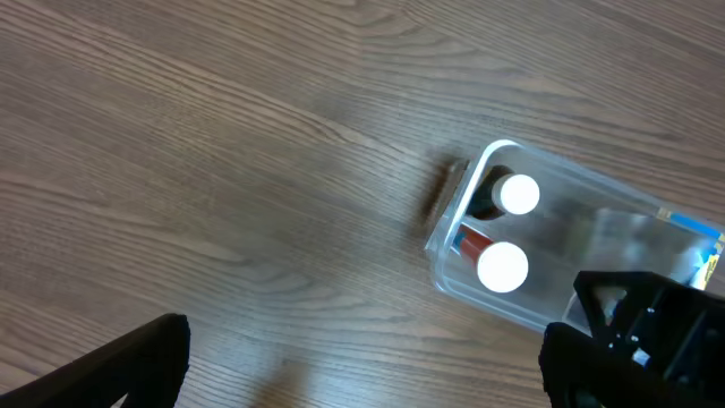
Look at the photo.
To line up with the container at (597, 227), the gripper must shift right.
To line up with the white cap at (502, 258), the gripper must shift right.
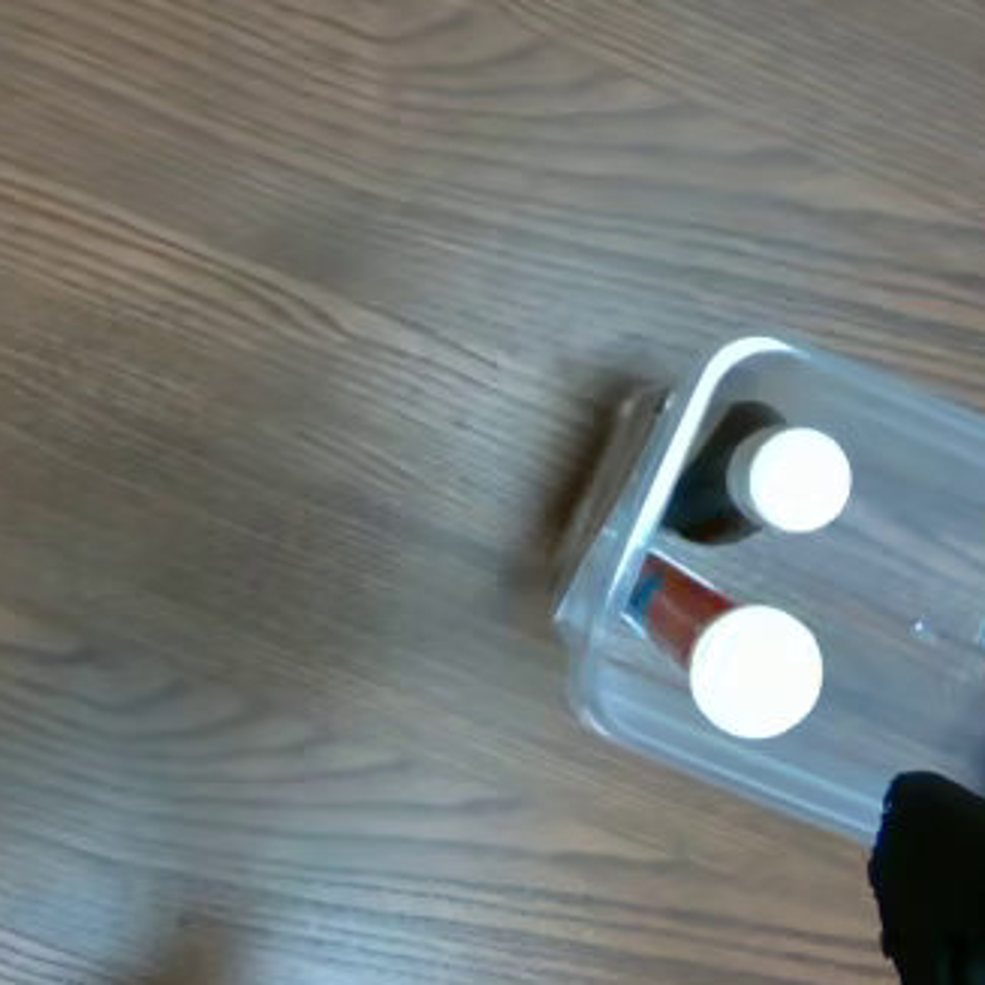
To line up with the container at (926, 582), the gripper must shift right.
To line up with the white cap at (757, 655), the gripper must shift right.
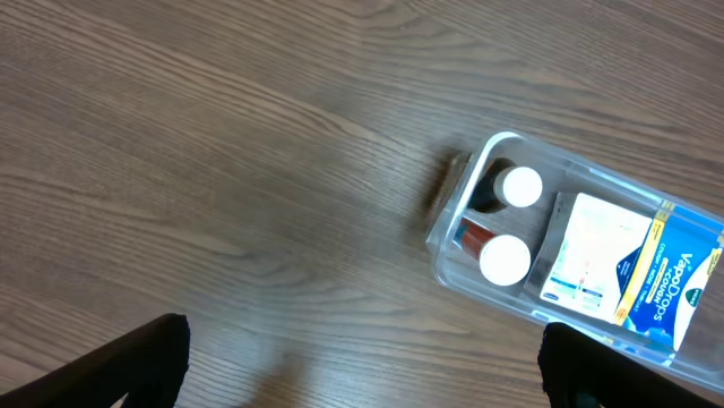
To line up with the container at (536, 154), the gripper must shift right.
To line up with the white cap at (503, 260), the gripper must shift right.
